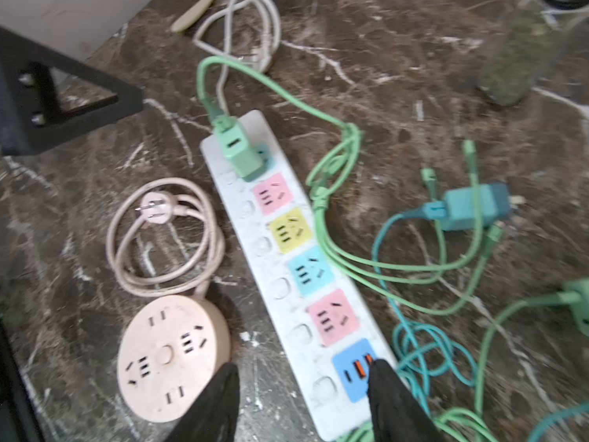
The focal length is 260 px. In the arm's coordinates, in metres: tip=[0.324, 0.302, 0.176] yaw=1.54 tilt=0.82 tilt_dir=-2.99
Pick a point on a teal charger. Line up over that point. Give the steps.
Teal charger: pixel (470, 207)
Going straight down, the gripper lands at: (331, 346)
Offset right in the picture ≈ 0.120 m
Offset up in the picture ≈ 0.102 m
Picture right, in the arm's axes = (cos(yaw), sin(yaw)) = (cos(1.54), sin(1.54)) = (0.031, 1.000)
Picture up, in the arm's axes = (-sin(yaw), cos(yaw)) = (-1.000, 0.031)
Move = offset right × picture right + offset up × picture up = 0.120 × (0.031, 1.000) + 0.102 × (-1.000, 0.031) = (-0.098, 0.123) m
Target = tip + move = (0.324, 0.302) + (-0.098, 0.123) = (0.226, 0.425) m
Distance to move = √((-0.098)² + 0.123²) = 0.157 m
Lined up already (within 0.02 m)? 0.157 ≥ 0.02, so no
